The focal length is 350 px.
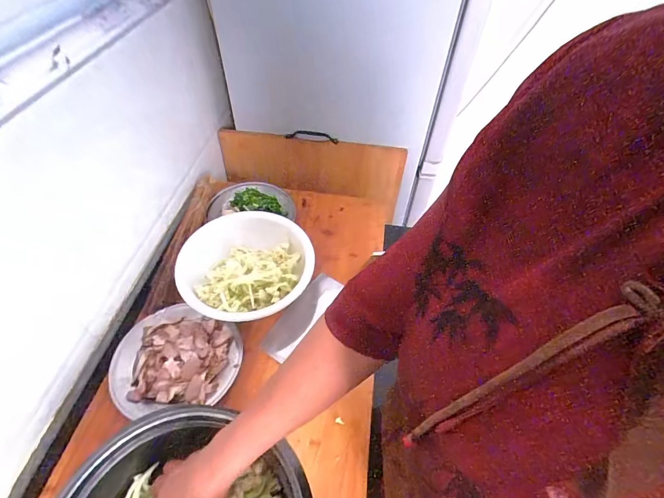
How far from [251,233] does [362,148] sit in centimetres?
39.0

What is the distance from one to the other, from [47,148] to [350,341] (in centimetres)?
55.8

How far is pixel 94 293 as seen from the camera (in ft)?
2.060

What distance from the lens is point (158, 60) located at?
726 millimetres

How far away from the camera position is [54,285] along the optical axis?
1.935 feet

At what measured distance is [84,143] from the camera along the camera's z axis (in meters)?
0.577

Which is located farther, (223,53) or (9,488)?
(223,53)

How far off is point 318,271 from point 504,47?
1.069 m

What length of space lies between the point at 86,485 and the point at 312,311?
1.349 feet

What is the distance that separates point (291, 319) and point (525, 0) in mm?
1222

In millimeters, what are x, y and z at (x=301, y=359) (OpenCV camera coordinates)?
(-31, 111, 353)

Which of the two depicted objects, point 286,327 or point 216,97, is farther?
point 216,97

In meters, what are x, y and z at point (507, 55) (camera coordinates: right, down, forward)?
(0.619, -0.682, 1.234)

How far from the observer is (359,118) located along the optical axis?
1142 mm

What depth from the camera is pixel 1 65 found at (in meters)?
0.397

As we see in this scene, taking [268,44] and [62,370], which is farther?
[268,44]

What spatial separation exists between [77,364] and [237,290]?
276 mm

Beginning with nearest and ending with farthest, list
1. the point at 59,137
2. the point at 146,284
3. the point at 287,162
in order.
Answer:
the point at 59,137
the point at 146,284
the point at 287,162

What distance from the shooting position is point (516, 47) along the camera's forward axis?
1.198m

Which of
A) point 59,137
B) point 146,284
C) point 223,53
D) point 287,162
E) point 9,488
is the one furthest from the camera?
point 287,162

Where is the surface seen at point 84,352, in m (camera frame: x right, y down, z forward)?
(-0.408, 0.172, 0.580)

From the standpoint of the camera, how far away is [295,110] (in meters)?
1.051

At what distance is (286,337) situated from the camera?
69.1cm
